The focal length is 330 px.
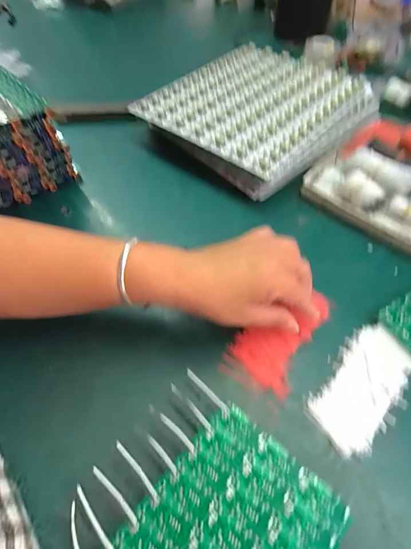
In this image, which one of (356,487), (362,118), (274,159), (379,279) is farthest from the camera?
(362,118)

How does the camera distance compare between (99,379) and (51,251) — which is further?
(99,379)

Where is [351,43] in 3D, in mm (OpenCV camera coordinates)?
(293, -465, 661)

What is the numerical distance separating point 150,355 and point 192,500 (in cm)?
12.4

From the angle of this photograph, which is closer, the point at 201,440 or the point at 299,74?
the point at 201,440

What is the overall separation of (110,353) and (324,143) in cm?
39.1

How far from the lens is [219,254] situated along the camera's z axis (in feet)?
0.877

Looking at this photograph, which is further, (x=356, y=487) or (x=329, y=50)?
(x=329, y=50)

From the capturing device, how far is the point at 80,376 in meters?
0.308

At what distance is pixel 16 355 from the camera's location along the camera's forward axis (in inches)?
12.53

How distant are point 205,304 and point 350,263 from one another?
20.1cm

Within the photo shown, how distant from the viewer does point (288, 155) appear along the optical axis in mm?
403

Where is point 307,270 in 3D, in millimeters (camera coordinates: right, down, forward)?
(89, -3, 289)

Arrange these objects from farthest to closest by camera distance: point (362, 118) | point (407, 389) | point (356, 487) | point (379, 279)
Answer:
point (362, 118), point (379, 279), point (407, 389), point (356, 487)

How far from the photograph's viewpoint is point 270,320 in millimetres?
275

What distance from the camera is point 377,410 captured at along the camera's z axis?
0.889ft

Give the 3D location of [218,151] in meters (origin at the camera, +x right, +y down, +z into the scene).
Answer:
(0.016, -0.152, 0.405)

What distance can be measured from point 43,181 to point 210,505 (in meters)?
0.399

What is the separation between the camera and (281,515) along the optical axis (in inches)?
8.85

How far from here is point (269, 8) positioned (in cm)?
76.5

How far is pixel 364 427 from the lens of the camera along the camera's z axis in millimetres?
263

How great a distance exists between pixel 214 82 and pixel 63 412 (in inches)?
18.95

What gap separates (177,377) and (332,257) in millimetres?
217
